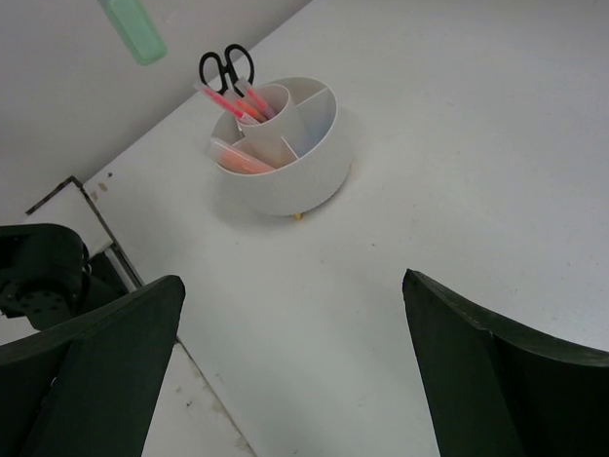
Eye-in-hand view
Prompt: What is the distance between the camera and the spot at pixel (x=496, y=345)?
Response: That's 7.9 centimetres.

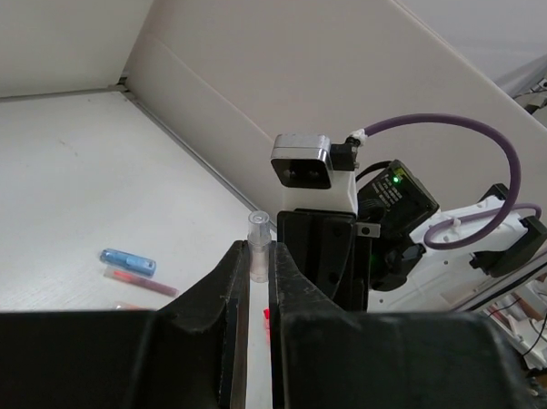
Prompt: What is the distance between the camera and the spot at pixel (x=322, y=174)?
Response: That's 25.7 centimetres.

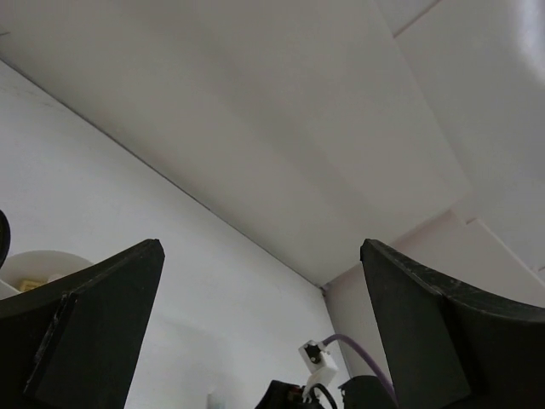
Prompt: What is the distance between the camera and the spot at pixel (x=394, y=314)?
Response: That's 11.2 centimetres.

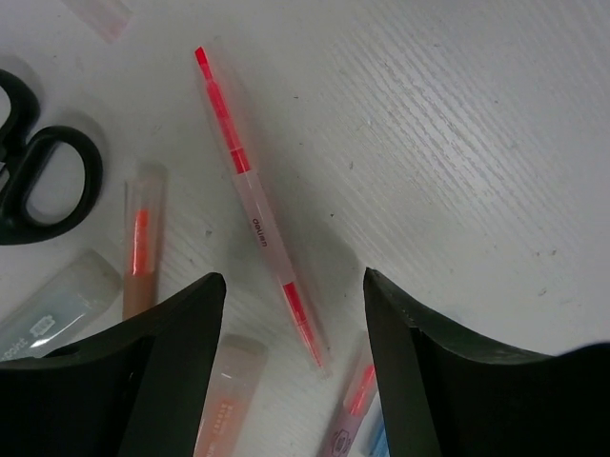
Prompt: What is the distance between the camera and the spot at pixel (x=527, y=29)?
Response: That's 13.2 centimetres.

